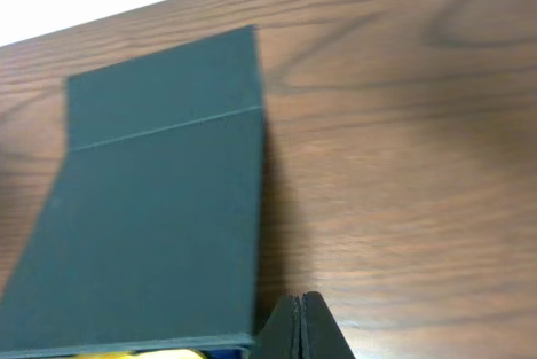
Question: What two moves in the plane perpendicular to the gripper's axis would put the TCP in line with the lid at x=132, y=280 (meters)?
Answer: Move 0.11 meters left and 0.09 meters down.

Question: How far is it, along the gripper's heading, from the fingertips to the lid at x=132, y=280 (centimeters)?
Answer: 12 centimeters.

